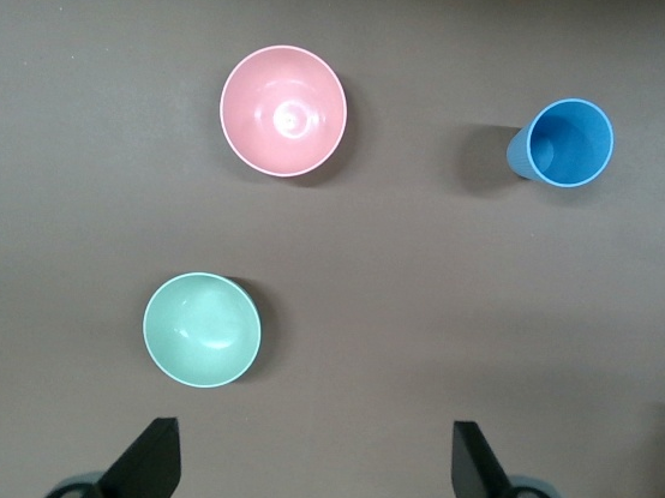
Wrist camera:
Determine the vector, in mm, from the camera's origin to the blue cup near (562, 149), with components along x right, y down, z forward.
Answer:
(238, -127, 522)
